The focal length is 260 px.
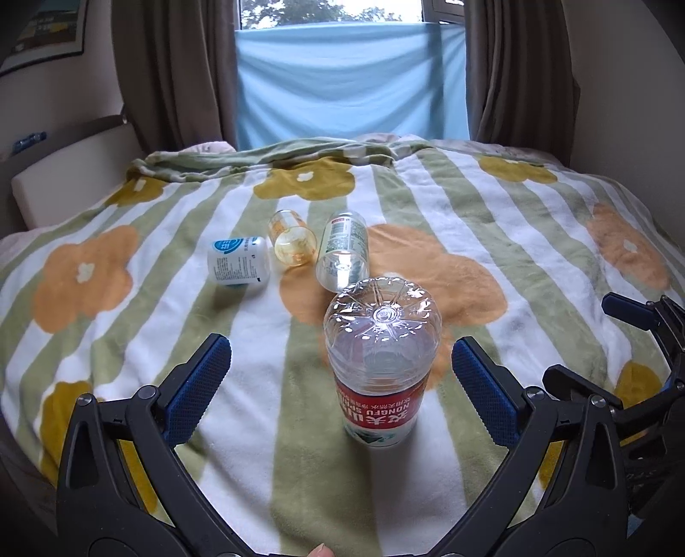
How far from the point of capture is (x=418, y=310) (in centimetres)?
12.9

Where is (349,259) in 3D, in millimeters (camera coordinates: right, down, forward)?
(7, -3, 297)

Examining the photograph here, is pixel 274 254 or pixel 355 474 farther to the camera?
pixel 274 254

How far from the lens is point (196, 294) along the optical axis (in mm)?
325

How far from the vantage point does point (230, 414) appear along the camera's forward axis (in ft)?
0.60

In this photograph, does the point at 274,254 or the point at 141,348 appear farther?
the point at 274,254

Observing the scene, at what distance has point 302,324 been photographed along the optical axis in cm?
27.8

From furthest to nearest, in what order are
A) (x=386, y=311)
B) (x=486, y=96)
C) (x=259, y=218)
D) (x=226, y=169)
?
1. (x=486, y=96)
2. (x=226, y=169)
3. (x=259, y=218)
4. (x=386, y=311)

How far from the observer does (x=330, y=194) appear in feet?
1.79

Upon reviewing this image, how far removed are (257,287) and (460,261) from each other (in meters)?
0.28

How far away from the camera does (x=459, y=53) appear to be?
0.85m

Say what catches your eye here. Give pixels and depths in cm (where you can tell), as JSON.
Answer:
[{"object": "flowered blanket", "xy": [535, 240], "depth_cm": 36.9}, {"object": "red label", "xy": [381, 408], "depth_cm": 12.9}, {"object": "small amber cup", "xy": [292, 242], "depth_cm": 35.3}, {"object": "clear green-labelled cup", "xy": [345, 253]}, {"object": "blue label", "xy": [228, 246], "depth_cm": 31.4}]

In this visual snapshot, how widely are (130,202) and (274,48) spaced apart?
873mm

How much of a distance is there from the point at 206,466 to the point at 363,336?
0.18m

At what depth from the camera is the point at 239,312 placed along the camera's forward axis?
0.30 meters

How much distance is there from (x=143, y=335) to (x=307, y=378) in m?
0.22

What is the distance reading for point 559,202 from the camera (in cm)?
42.6

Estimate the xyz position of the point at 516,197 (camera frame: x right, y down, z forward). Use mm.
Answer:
(369, -139, 463)
